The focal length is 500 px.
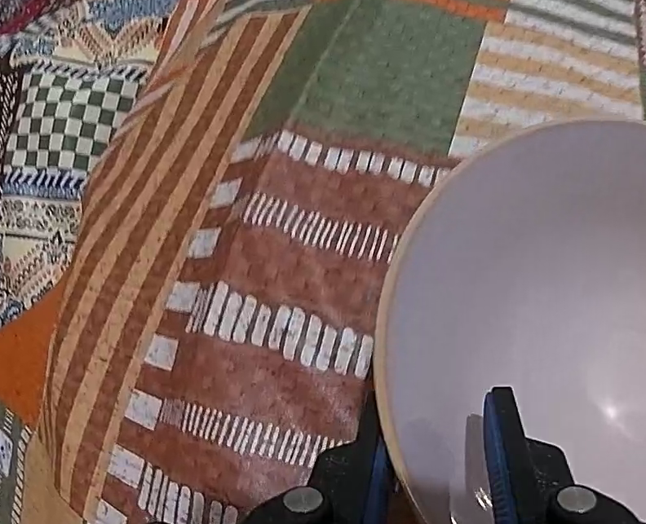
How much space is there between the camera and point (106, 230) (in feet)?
0.812

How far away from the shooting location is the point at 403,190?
0.187 m

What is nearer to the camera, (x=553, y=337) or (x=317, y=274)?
(x=553, y=337)

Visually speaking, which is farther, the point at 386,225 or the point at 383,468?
the point at 386,225

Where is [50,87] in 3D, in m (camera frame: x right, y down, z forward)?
(-0.265, -0.159, 0.402)

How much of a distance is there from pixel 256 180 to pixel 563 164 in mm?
117

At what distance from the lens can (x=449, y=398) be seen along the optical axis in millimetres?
116

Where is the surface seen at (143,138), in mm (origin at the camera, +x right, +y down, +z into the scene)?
(-112, -73, 284)

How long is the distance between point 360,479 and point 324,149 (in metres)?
0.143

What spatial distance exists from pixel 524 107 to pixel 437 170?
2.16 inches

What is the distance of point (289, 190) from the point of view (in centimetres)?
19.3

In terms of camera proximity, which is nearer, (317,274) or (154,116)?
(317,274)

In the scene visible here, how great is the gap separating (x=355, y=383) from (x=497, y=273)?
5.9 cm

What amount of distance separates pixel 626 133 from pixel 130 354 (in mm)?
205

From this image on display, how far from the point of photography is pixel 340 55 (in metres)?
0.220

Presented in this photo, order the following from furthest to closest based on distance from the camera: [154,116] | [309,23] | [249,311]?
[154,116], [309,23], [249,311]

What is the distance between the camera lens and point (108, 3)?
0.482 metres

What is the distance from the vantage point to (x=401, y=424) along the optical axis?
0.331 ft

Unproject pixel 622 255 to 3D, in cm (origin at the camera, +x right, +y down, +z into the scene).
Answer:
(9.6, -0.3, 14.1)

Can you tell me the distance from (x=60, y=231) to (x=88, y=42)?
0.191 meters

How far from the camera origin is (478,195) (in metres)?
0.130

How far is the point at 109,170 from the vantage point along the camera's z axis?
286 mm

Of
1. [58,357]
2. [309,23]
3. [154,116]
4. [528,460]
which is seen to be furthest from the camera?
[154,116]
